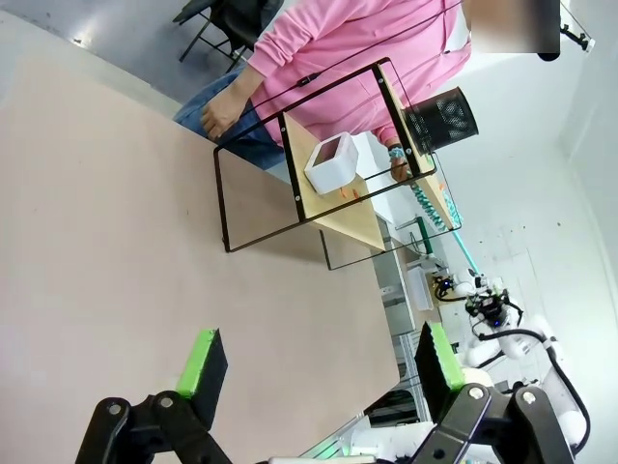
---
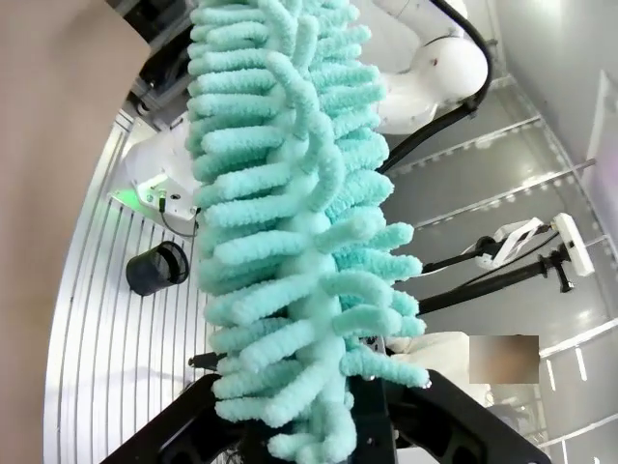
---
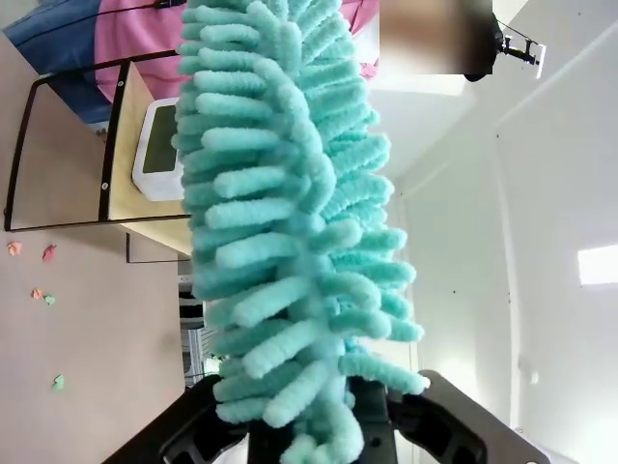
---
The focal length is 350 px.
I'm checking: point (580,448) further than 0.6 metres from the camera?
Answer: yes
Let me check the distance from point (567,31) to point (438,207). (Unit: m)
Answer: ~2.08 metres
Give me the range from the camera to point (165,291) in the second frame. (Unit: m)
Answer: ~0.67 metres
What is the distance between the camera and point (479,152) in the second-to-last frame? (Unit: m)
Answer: ~2.18 metres
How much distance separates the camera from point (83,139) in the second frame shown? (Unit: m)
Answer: ~0.46 metres
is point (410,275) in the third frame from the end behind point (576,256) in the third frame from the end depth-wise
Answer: no
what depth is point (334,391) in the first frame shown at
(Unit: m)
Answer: ~0.72 metres
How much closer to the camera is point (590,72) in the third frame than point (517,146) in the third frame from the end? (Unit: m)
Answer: 2.01 metres
